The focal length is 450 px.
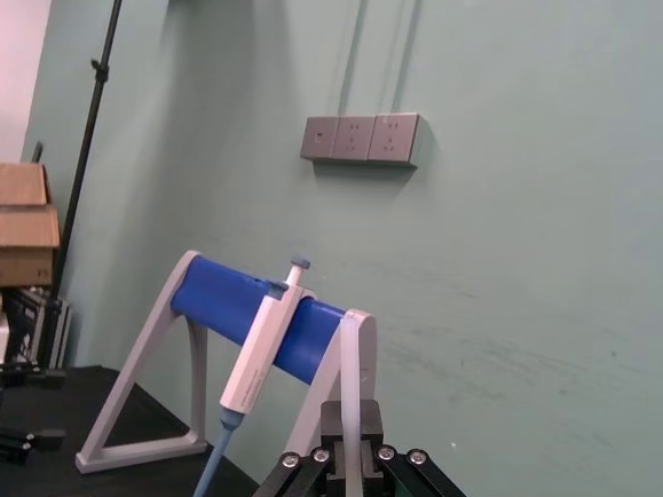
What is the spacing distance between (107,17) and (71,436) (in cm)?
177.9

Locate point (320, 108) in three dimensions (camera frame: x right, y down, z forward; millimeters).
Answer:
(-25, -300, 964)

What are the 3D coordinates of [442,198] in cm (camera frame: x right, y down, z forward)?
(18.6, -8.3, 76.0)

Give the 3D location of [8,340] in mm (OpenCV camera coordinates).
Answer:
(-1207, 345, 1645)

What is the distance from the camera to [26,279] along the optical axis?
1.65 m

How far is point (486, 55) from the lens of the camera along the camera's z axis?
29.30 inches

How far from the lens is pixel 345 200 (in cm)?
88.9

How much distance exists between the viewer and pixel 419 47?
0.83 metres

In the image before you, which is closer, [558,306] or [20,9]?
[558,306]

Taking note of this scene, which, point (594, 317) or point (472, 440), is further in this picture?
point (472, 440)

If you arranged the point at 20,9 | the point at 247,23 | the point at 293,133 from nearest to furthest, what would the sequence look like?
the point at 293,133
the point at 247,23
the point at 20,9

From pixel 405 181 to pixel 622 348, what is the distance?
414 millimetres

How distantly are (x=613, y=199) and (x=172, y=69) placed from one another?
126.4cm

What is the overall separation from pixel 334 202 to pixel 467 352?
384mm

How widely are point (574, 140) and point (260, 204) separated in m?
0.65

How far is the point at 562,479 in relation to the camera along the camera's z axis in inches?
23.49

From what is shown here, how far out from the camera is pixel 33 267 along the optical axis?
1.66 m

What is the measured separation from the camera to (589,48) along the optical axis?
649 millimetres

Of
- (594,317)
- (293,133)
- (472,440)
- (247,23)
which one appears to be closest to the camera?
(594,317)

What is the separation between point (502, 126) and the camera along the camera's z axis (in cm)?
71.3

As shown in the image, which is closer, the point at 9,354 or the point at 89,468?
the point at 89,468

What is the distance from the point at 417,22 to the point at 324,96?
9.20 inches

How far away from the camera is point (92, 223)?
1.60m
